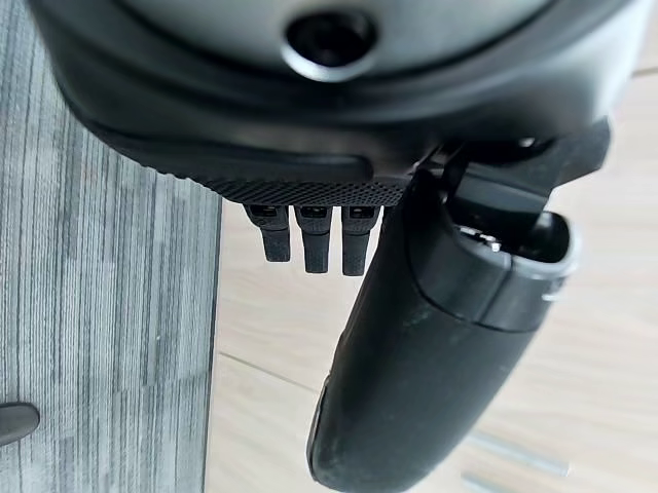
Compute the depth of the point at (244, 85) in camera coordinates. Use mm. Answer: 46 millimetres
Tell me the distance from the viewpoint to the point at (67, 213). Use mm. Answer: 537 millimetres
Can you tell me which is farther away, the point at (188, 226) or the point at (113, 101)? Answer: the point at (188, 226)
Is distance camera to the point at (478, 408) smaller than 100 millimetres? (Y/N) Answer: Y
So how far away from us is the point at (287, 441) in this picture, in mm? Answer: 618 millimetres
